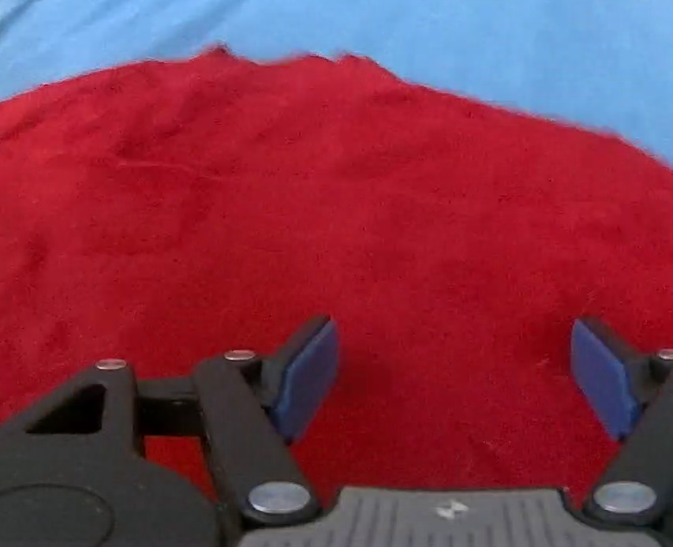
Input: Where along the depth axis is the spot at pixel x=171, y=1, counting from the camera? (in cm)
Output: 41.5 centimeters
Input: Depth of the spot at pixel x=214, y=191 from the viewer? (in cm)
Output: 20.7 centimeters
Input: Let me know the depth of the spot at pixel x=664, y=325. (in cm)
Output: 13.9 centimeters
Input: Compute the norm of the vector from the spot at pixel x=80, y=234 to the spot at pixel x=356, y=149. (in cm)
Output: 10.9 centimeters
Input: How far does the spot at pixel x=46, y=178 lie from the point of view of this shot? (in cm)
Output: 23.4 centimeters
Input: Checking: how far is the spot at pixel x=80, y=234 from my camera right now? (in cm)
Output: 20.7 centimeters
